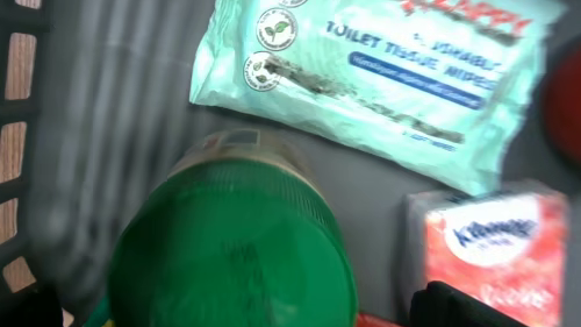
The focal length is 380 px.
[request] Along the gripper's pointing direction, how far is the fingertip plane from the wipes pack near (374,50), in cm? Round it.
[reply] Around 6 cm.
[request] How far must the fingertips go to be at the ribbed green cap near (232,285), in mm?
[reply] Around 6 mm.
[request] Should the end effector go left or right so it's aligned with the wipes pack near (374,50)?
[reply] Right.
